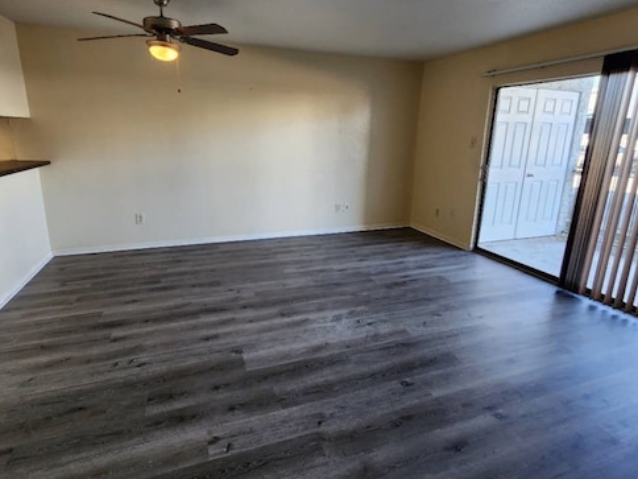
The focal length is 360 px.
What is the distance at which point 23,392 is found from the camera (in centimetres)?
201

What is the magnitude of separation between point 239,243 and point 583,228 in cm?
368

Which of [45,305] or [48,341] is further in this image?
[45,305]

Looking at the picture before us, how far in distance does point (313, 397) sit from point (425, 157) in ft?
13.6

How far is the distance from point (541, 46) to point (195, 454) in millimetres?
4356

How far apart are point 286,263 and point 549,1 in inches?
127

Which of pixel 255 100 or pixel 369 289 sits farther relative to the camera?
pixel 255 100

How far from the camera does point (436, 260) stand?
169 inches

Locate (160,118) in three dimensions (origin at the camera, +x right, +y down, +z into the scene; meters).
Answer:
(-1.84, -1.41, 4.02)

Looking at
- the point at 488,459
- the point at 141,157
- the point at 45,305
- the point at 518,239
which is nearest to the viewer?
the point at 488,459

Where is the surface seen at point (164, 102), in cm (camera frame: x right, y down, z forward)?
(-179, -159, 398)

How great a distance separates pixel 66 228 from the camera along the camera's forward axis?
3977 millimetres

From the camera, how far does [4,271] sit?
2.95 meters

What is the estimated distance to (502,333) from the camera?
9.24ft

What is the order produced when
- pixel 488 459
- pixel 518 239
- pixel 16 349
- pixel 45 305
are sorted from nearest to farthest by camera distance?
pixel 488 459 → pixel 16 349 → pixel 45 305 → pixel 518 239

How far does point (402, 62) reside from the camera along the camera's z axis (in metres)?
4.98

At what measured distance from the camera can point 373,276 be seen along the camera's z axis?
12.4ft

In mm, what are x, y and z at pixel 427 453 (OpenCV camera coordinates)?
(504, 991, 1783)

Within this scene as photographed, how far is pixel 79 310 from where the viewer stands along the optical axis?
2882mm

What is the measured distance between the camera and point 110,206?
4.08 m

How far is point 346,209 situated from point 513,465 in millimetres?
3858

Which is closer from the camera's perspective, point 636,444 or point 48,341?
point 636,444

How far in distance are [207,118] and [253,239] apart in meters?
1.65
